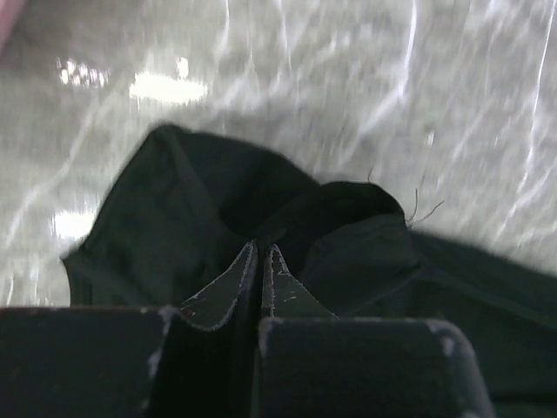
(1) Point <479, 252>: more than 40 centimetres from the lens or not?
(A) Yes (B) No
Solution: (B)
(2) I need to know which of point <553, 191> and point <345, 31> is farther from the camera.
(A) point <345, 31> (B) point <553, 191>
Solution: (B)
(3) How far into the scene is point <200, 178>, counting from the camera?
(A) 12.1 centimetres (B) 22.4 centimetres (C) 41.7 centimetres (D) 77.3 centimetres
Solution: (B)
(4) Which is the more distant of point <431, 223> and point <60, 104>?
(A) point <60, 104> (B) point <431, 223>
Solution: (B)
